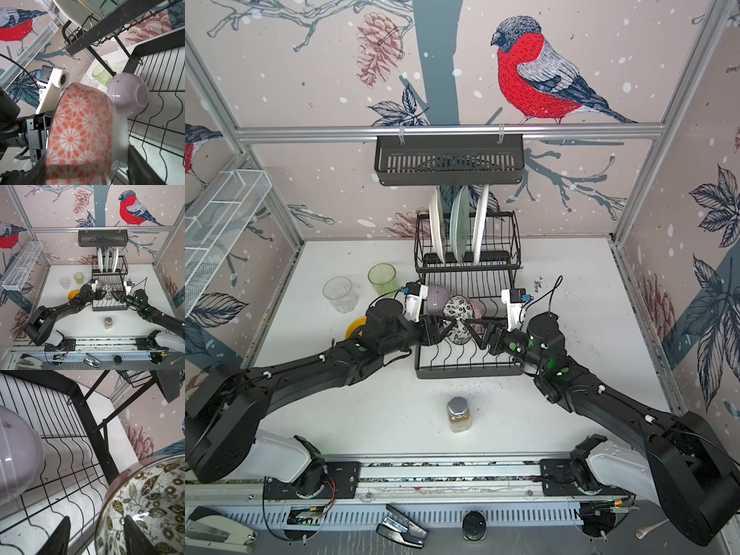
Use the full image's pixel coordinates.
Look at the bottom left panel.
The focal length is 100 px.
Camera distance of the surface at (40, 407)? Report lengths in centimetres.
Maybe 26.9 cm.
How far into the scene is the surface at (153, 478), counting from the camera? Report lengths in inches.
4.4 in or so.
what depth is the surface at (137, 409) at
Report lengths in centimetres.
It's 61.8 cm away.
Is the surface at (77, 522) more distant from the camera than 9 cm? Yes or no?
yes
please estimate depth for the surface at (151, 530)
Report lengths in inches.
Maybe 4.8 in.
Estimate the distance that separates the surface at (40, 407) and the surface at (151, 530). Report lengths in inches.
12.8 in or so.
